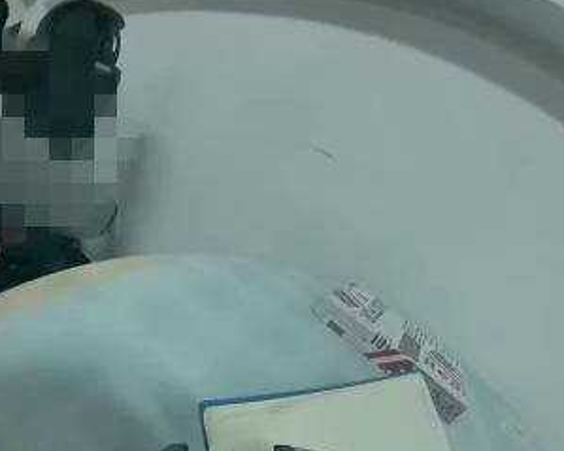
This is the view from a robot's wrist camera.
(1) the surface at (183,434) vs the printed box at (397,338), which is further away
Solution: The printed box at (397,338)
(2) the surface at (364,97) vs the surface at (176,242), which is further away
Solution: The surface at (176,242)
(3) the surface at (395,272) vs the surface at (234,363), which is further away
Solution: The surface at (395,272)
